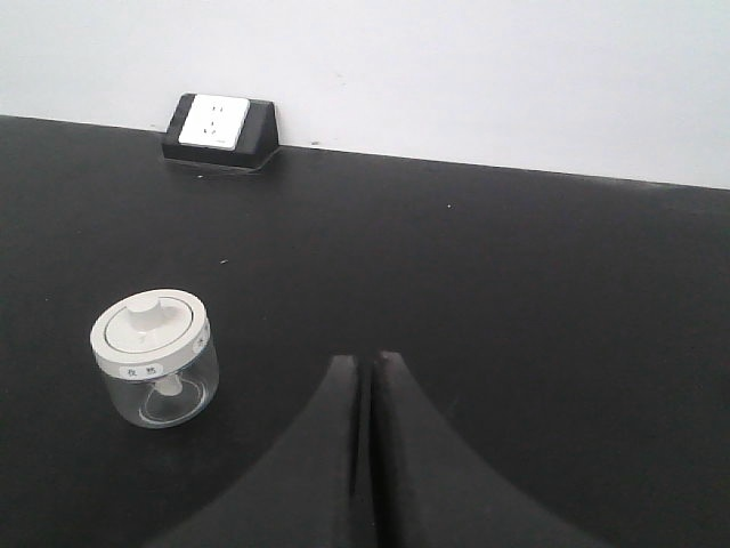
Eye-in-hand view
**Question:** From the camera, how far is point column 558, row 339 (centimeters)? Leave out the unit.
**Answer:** 52.1

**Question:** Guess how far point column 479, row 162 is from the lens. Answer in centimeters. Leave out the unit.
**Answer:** 82.6

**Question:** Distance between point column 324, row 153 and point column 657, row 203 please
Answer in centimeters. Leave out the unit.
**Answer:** 46.6

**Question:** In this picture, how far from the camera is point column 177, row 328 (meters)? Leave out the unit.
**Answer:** 0.413

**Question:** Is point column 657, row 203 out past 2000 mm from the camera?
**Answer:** no

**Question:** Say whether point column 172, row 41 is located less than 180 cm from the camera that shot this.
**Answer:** yes

